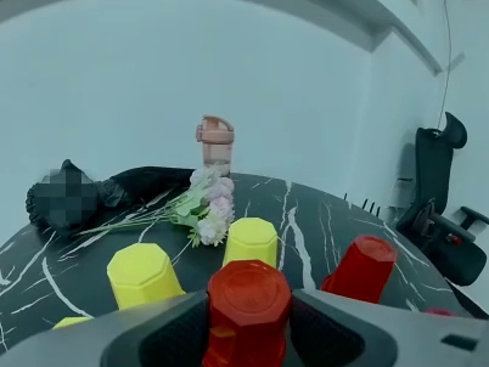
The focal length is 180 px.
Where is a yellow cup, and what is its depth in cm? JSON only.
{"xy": [252, 237], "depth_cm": 17.0}
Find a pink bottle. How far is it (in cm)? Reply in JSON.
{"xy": [217, 134], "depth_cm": 42.8}
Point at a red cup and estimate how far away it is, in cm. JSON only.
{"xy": [249, 295], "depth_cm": 10.6}
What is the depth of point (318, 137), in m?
0.743
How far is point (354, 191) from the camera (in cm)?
90.5
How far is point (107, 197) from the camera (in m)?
0.321
